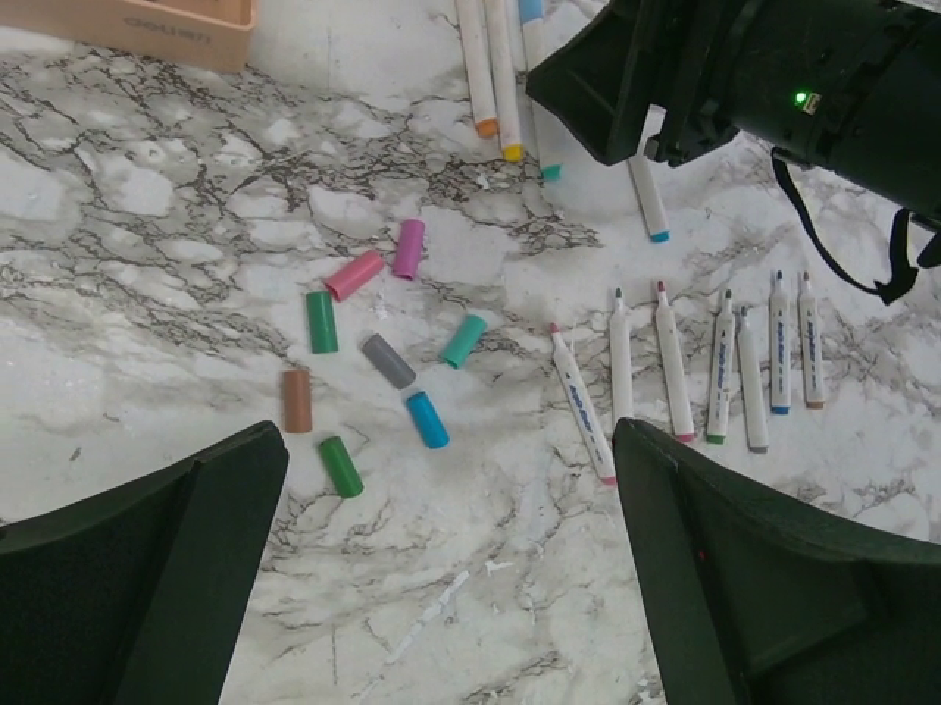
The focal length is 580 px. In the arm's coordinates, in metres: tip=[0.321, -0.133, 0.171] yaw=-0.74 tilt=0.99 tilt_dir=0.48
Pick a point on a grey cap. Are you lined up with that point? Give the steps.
Grey cap: pixel (377, 351)
Going straight down, the gripper lands at: (315, 405)
Error right in the picture ≈ 0.030 m
Error up in the picture ≈ 0.027 m
Picture right, in the arm's axes = (cos(yaw), sin(yaw)) = (cos(-0.74), sin(-0.74)) = (0.738, -0.674)
Picture up, in the arm's axes = (-sin(yaw), cos(yaw)) = (0.674, 0.738)
Move = error right · picture right + error up · picture up = 0.030 · (0.738, -0.674) + 0.027 · (0.674, 0.738) = (0.040, 0.000) m
Goal = tip + move = (0.321, -0.133) + (0.040, 0.000) = (0.361, -0.133) m
Length of the move = √(0.040² + 0.000²) = 0.040 m
Lined up (within 0.02 m)? 0.040 ≥ 0.02, so no
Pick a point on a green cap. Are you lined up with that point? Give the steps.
Green cap: pixel (334, 454)
Going straight down, the gripper lands at: (315, 405)
Error right in the picture ≈ 0.007 m
Error up in the picture ≈ -0.024 m
Picture right, in the arm's axes = (cos(yaw), sin(yaw)) = (cos(-0.74), sin(-0.74)) = (0.738, -0.674)
Picture up, in the arm's axes = (-sin(yaw), cos(yaw)) = (0.674, 0.738)
Move = error right · picture right + error up · picture up = 0.007 · (0.738, -0.674) + (-0.024) · (0.674, 0.738) = (-0.011, -0.022) m
Goal = tip + move = (0.321, -0.133) + (-0.011, -0.022) = (0.310, -0.155) m
Length of the move = √((-0.011)² + (-0.022)²) = 0.025 m
Lined up (within 0.02 m)? 0.025 ≥ 0.02, so no
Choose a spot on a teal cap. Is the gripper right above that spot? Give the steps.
Teal cap: pixel (472, 329)
Going straight down, the gripper lands at: (315, 405)
Error right in the picture ≈ 0.083 m
Error up in the picture ≈ 0.039 m
Picture right, in the arm's axes = (cos(yaw), sin(yaw)) = (cos(-0.74), sin(-0.74)) = (0.738, -0.674)
Picture up, in the arm's axes = (-sin(yaw), cos(yaw)) = (0.674, 0.738)
Move = error right · picture right + error up · picture up = 0.083 · (0.738, -0.674) + 0.039 · (0.674, 0.738) = (0.088, -0.027) m
Goal = tip + move = (0.321, -0.133) + (0.088, -0.027) = (0.409, -0.160) m
Length of the move = √(0.088² + (-0.027)²) = 0.092 m
Lined up (within 0.02 m)? 0.092 ≥ 0.02, so no
